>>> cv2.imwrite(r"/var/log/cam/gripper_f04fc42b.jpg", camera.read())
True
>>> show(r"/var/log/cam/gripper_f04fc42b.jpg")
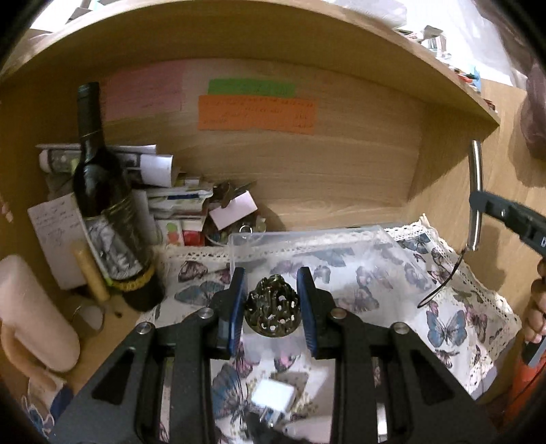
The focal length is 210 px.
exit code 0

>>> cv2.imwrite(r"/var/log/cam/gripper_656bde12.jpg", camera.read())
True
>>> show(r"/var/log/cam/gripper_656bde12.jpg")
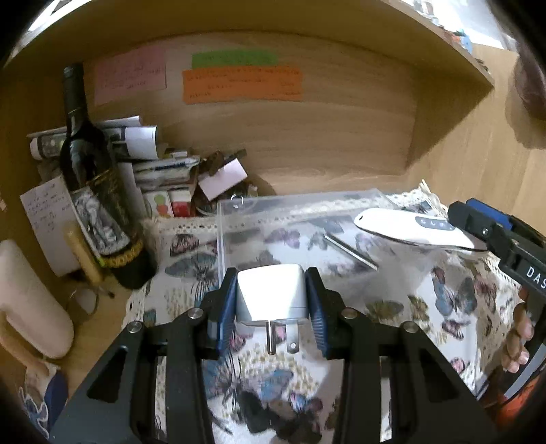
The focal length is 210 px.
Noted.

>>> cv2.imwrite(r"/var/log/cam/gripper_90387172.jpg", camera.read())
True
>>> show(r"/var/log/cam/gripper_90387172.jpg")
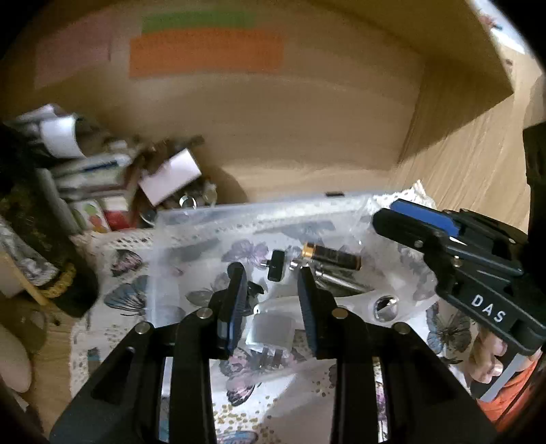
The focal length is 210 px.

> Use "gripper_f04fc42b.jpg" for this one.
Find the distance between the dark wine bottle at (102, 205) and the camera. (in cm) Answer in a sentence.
Seen from the camera, the dark wine bottle at (102, 205) lies at a depth of 15.6cm.
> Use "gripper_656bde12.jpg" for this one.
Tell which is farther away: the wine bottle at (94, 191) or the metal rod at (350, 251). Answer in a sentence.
Out of the wine bottle at (94, 191) and the metal rod at (350, 251), the one further from the camera is the metal rod.
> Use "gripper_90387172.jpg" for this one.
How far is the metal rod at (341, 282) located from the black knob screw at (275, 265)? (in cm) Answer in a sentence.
The estimated distance from the black knob screw at (275, 265) to the metal rod at (341, 282) is 7.7cm.
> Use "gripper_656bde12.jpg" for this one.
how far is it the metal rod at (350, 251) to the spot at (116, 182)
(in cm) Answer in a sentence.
A string stretched from the metal rod at (350, 251) to the spot at (116, 182) would measure 31.5cm.
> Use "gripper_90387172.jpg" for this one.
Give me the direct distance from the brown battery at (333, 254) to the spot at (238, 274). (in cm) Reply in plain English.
Straight-line distance, the brown battery at (333, 254) to the spot at (238, 274): 17.1cm.
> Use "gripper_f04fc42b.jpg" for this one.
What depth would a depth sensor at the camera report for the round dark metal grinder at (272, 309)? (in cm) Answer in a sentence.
Looking through the camera, the round dark metal grinder at (272, 309) is about 10.2cm away.
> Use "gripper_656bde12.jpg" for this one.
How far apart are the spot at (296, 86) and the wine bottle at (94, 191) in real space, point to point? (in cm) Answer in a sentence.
The spot at (296, 86) and the wine bottle at (94, 191) sit about 34.5cm from each other.
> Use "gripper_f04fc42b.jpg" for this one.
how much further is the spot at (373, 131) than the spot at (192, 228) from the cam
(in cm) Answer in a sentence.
The front-to-back separation from the spot at (192, 228) back to the spot at (373, 131) is 9.5cm.
